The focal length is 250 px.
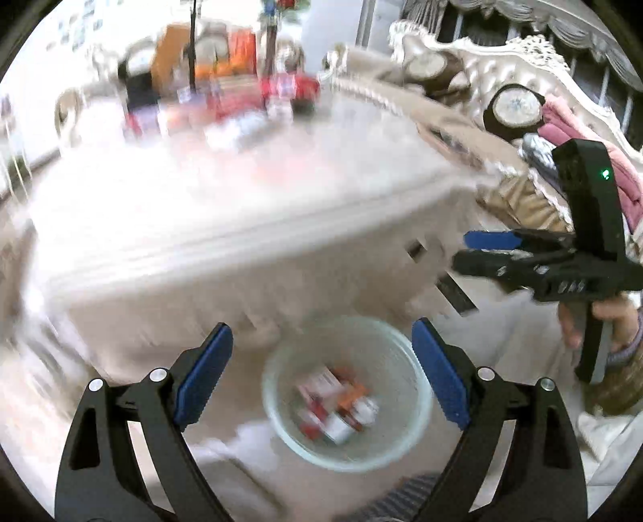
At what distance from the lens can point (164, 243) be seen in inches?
5.16

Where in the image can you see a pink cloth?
(563, 129)

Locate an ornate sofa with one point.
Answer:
(502,72)

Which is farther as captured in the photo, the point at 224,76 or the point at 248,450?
the point at 224,76

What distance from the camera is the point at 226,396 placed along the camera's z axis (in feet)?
1.53

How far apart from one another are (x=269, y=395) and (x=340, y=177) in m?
0.28

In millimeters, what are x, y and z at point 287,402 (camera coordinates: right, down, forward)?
(-57, 241, 369)

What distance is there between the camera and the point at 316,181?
192 mm

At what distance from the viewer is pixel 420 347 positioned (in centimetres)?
10.1

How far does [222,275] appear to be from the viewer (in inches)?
5.95

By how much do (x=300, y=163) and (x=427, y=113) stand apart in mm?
952

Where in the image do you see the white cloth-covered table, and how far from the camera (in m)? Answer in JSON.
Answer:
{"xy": [241, 201], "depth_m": 0.162}

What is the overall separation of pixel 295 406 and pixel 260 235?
0.37m

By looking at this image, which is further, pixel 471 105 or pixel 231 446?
pixel 471 105

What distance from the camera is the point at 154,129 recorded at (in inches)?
11.27

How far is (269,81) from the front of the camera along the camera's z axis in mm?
315

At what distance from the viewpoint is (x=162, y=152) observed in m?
0.22

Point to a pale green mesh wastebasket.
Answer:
(386, 353)

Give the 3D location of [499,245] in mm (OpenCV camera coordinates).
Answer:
(164, -15, 185)

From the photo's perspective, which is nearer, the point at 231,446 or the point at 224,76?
the point at 231,446

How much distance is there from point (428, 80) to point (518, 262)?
1.54 metres
